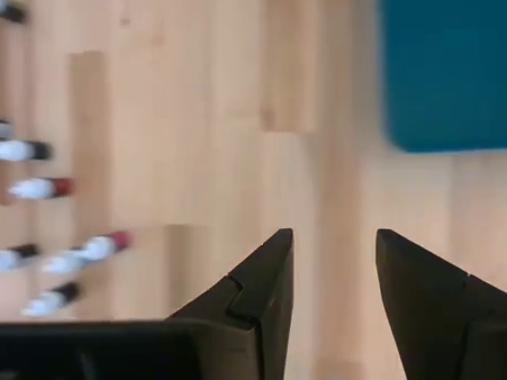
1. gap between jaw tips and the white-capped bottle at x=12, y=150? (in centimetres) No need to be exact. Tell me briefly.
31 cm away.
2. What's the distance from the claw tips to the white cap at x=35, y=188? (in centimetres) No need to be exact. Tell me briefly.
Estimated at 29 cm.
